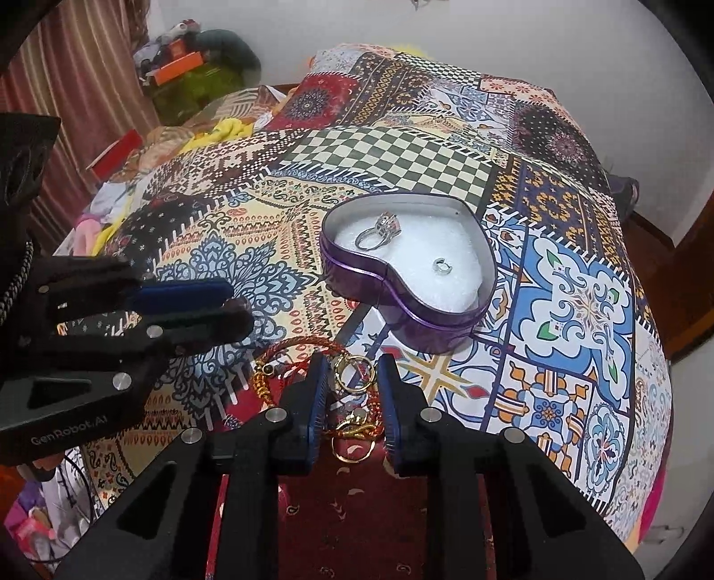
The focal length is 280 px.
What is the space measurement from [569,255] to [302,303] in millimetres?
225

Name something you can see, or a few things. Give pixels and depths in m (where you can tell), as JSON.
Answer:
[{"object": "small silver ring", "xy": [443, 265]}, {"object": "large stone ring", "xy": [379, 234]}, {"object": "gold hoop", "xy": [354, 373]}, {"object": "patchwork bedspread", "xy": [558, 289], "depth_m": 0.164}, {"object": "purple heart-shaped tin", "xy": [401, 313], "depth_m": 0.131}]

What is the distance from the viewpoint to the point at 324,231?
0.144 meters

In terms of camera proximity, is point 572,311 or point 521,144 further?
point 521,144

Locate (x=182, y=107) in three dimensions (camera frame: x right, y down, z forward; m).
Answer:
(-0.969, -1.099, 1.119)

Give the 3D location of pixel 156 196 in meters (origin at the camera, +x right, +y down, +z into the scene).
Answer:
(-0.219, -0.112, 0.246)

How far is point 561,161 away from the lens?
15.61 inches

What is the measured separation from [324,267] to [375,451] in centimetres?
10.2

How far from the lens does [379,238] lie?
154 mm

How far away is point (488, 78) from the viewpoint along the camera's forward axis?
0.523 m

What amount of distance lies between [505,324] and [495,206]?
120mm

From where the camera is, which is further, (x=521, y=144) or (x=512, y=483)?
(x=521, y=144)

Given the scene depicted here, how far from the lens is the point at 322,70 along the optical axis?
50.8 cm

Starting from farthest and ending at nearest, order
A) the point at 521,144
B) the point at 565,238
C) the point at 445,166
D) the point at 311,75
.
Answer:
the point at 311,75
the point at 521,144
the point at 445,166
the point at 565,238

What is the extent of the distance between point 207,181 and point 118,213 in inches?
20.78

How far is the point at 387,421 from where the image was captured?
0.080 metres

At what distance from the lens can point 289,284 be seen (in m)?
0.164

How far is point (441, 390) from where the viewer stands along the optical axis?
0.409ft
